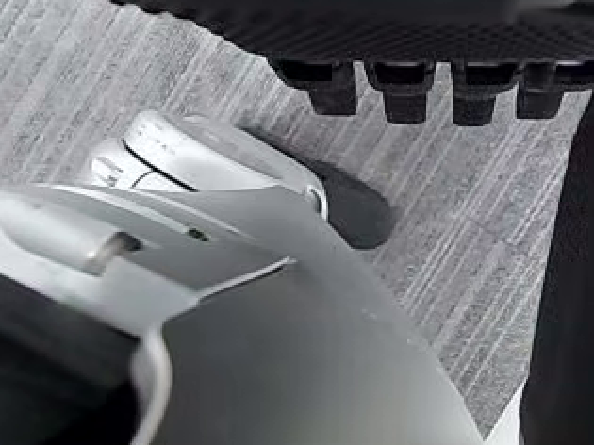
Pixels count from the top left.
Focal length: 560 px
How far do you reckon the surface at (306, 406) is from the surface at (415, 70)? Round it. Around 7 centimeters
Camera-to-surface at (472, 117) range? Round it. Around 15 centimeters
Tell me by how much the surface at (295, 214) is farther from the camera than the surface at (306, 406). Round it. Around 11 centimeters
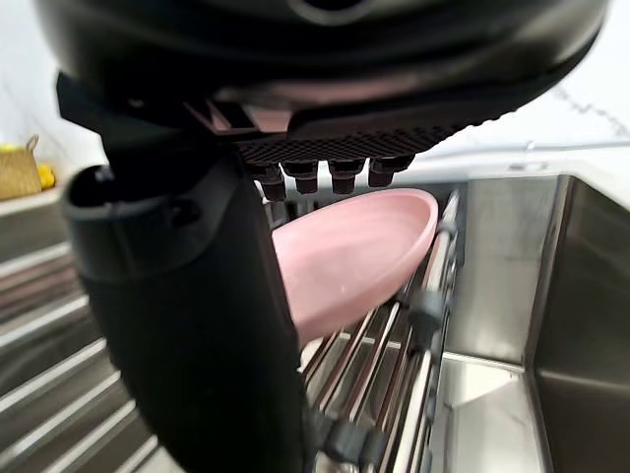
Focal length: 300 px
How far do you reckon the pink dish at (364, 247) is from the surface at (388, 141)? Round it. Around 15 centimeters
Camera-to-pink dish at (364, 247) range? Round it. Around 22 centimeters
